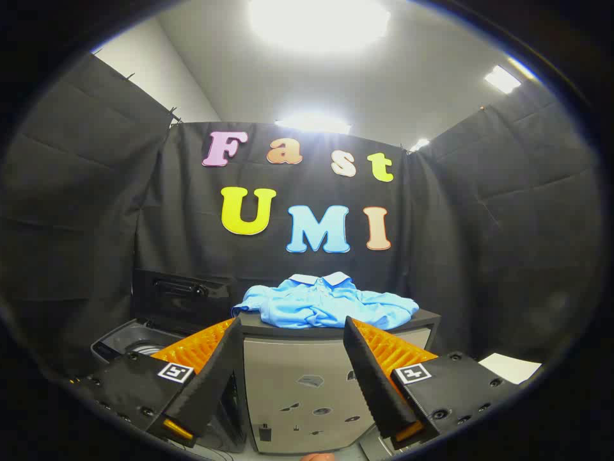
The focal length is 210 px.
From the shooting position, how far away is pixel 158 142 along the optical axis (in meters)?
0.944

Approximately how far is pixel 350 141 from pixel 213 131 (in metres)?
0.958

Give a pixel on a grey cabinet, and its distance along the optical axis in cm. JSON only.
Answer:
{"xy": [306, 384], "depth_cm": 25.5}

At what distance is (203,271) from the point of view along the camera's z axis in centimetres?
99.4

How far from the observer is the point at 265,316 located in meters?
0.269

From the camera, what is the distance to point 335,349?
10.51 inches

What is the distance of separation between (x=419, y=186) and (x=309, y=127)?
0.911m

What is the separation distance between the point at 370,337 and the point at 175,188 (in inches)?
48.63

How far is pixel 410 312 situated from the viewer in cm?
29.0

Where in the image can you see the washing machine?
[130, 340]

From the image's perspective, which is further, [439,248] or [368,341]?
[439,248]

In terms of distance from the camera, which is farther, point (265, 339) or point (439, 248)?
point (439, 248)

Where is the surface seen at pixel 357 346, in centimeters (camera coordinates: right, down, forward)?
(3.2, 8.3, 10.7)

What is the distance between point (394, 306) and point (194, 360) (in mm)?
316

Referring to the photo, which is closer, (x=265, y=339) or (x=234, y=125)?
(x=265, y=339)

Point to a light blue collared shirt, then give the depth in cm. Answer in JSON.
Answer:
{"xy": [324, 303], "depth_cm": 31.7}

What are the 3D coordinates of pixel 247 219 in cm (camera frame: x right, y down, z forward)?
(-33.0, -7.3, 112.2)

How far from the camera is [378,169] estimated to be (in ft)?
4.260

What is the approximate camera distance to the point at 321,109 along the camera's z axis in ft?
6.986

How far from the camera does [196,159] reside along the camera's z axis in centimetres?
106.5
